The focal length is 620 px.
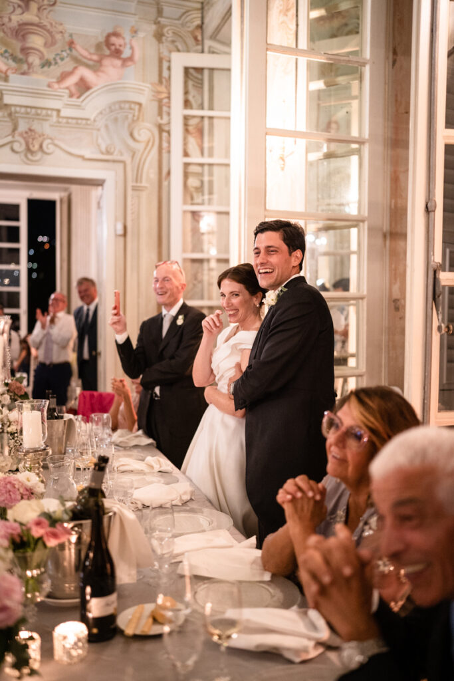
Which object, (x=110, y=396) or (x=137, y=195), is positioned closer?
(x=110, y=396)

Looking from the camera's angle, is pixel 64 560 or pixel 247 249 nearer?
pixel 64 560

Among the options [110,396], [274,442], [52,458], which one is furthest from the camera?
[110,396]

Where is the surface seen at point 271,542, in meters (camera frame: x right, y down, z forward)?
(0.11, 0.48, 1.47)

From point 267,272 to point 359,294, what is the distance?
1118 mm

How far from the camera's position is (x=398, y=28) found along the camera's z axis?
11.9ft

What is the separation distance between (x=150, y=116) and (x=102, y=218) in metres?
1.00

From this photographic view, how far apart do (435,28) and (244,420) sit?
82.0 inches

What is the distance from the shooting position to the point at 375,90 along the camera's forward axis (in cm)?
351

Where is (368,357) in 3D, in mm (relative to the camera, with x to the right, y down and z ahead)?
(829, 99, 3619)

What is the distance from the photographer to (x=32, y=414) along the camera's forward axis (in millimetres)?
2129

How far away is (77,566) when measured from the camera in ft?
4.17

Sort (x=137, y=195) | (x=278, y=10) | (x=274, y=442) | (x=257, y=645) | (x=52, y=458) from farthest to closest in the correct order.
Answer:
1. (x=137, y=195)
2. (x=278, y=10)
3. (x=274, y=442)
4. (x=52, y=458)
5. (x=257, y=645)

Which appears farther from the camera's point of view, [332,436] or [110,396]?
[110,396]

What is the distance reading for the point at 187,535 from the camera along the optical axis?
1.66 meters

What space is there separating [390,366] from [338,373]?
16.0 inches

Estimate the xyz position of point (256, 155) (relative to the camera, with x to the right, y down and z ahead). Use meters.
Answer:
(0.15, -0.94, 3.15)

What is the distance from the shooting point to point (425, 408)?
3.08 metres

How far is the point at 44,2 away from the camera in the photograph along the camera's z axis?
5.22m

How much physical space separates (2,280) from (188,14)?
4.20 m

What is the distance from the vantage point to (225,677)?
1.01 m

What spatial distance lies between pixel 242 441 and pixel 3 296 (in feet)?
20.2

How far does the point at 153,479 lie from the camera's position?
89.5 inches
